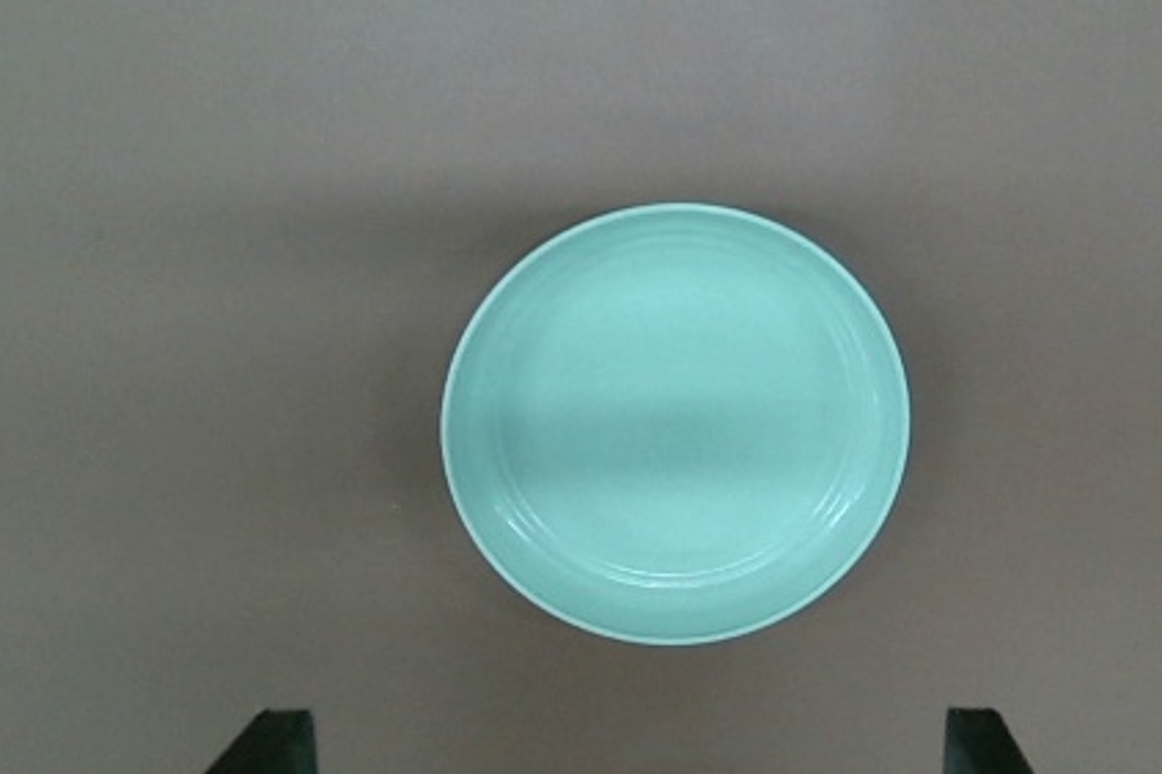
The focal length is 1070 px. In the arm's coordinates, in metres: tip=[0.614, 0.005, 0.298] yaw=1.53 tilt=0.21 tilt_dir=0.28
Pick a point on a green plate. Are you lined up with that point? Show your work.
Green plate: at (677, 421)
Going straight down, the gripper lands at: (627, 277)
Gap right in the picture ≈ 0.020 m
Gap up in the picture ≈ -0.066 m
Picture right, in the arm's axes = (cos(yaw), sin(yaw)) = (cos(1.53), sin(1.53)) = (0.041, 0.999)
Picture up, in the arm's axes = (-sin(yaw), cos(yaw)) = (-0.999, 0.041)
Move = gap right * picture right + gap up * picture up = 0.020 * (0.041, 0.999) + (-0.066) * (-0.999, 0.041) = (0.067, 0.017) m
Target = tip + move = (0.614, 0.005) + (0.067, 0.017) = (0.681, 0.022) m
Length of the move = sqrt(0.067^2 + 0.017^2) = 0.069 m
Lined up (within 0.02 m)? 0.069 >= 0.02, so no
